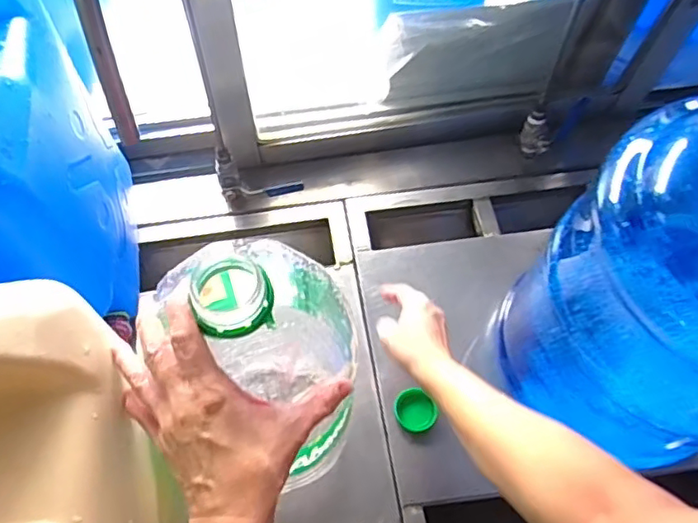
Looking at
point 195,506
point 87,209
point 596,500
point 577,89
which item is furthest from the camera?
point 577,89

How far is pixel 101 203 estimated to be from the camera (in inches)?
24.55

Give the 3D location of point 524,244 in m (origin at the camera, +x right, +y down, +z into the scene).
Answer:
(0.241, -0.024, 0.825)

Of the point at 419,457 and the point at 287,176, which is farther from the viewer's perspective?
the point at 287,176

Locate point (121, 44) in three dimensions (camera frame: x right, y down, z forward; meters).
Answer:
(-0.479, -0.457, 1.174)

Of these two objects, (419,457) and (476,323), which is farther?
(476,323)

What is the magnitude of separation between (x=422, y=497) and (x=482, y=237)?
354mm

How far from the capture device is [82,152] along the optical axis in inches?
22.87

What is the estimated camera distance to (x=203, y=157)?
3.067 ft

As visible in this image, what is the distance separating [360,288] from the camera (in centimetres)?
81.8

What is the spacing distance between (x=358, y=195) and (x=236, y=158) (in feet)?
0.638

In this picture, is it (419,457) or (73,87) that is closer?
(73,87)

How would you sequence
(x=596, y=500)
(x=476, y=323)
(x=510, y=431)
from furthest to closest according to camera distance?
1. (x=476, y=323)
2. (x=510, y=431)
3. (x=596, y=500)

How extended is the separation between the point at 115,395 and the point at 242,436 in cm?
11.8

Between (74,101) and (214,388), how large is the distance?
0.408m

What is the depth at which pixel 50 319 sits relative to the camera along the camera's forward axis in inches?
14.95

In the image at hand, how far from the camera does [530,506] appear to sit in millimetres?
467

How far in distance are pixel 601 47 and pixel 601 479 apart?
66.2 cm

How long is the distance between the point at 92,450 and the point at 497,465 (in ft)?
1.034

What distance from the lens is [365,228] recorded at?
861mm

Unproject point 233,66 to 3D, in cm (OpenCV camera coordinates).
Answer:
(-14.1, -24.0, 69.5)

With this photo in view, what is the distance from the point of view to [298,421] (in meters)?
0.382

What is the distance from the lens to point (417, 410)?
0.734 metres
